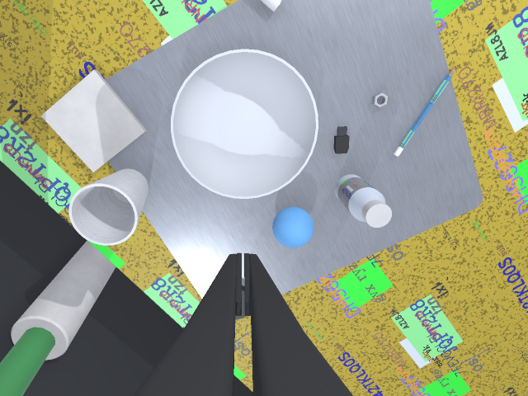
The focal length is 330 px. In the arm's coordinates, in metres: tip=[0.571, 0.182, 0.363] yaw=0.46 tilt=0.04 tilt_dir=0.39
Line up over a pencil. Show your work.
Pencil: pixel (424, 113)
Spot straight below the gripper: (232, 128)
Gap right in the image ≈ 0.249 m
Gap up in the image ≈ 0.017 m
Image right, in the arm's axes = (cos(yaw), sin(yaw)) = (cos(0.46), sin(0.46)) = (0.896, 0.444)
Image up, in the arm's axes = (-sin(yaw), cos(yaw)) = (-0.444, 0.896)
Move = gap right · image right + gap up · image up = 0.249 · (0.896, 0.444) + 0.017 · (-0.444, 0.896) = (0.216, 0.126) m
Goal = tip + move = (0.571, 0.182) + (0.216, 0.126) = (0.787, 0.308) m
Distance to move = √(0.216² + 0.126²) = 0.250 m
Lined up before moving (within 0.02 m)? 0.250 ≥ 0.02, so no
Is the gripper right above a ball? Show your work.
Ball: pixel (293, 227)
Spot straight below the gripper: (232, 128)
Gap right in the image ≈ 0.076 m
Gap up in the image ≈ -0.120 m
Image right, in the arm's axes = (cos(yaw), sin(yaw)) = (cos(0.46), sin(0.46)) = (0.896, 0.444)
Image up, in the arm's axes = (-sin(yaw), cos(yaw)) = (-0.444, 0.896)
Move = gap right · image right + gap up · image up = 0.076 · (0.896, 0.444) + (-0.120) · (-0.444, 0.896) = (0.121, -0.074) m
Goal = tip + move = (0.571, 0.182) + (0.121, -0.074) = (0.692, 0.108) m
Distance to move = √(0.121² + (-0.074)²) = 0.142 m
Lined up (within 0.02 m)? 0.142 ≥ 0.02, so no
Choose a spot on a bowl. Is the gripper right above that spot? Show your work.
Bowl: pixel (244, 124)
Spot straight below the gripper: (232, 128)
Gap right in the image ≈ 0.015 m
Gap up in the image ≈ 0.006 m
Image right, in the arm's axes = (cos(yaw), sin(yaw)) = (cos(0.46), sin(0.46)) = (0.896, 0.444)
Image up, in the arm's axes = (-sin(yaw), cos(yaw)) = (-0.444, 0.896)
Move = gap right · image right + gap up · image up = 0.015 · (0.896, 0.444) + 0.006 · (-0.444, 0.896) = (0.011, 0.012) m
Goal = tip + move = (0.571, 0.182) + (0.011, 0.012) = (0.582, 0.194) m
Distance to move = √(0.011² + 0.012²) = 0.016 m
Lined up (within 0.02 m)? 0.016 < 0.02, so yes
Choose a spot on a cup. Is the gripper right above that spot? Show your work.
Cup: pixel (109, 207)
Spot straight below the gripper: (232, 128)
Gap right in the image ≈ -0.166 m
Gap up in the image ≈ -0.095 m
Image right, in the arm's axes = (cos(yaw), sin(yaw)) = (cos(0.46), sin(0.46)) = (0.896, 0.444)
Image up, in the arm's axes = (-sin(yaw), cos(yaw)) = (-0.444, 0.896)
Move = gap right · image right + gap up · image up = -0.166 · (0.896, 0.444) + (-0.095) · (-0.444, 0.896) = (-0.107, -0.159) m
Goal = tip + move = (0.571, 0.182) + (-0.107, -0.159) = (0.464, 0.023) m
Distance to move = √((-0.107)² + (-0.159)²) = 0.192 m
Lined up (within 0.02 m)? 0.192 ≥ 0.02, so no
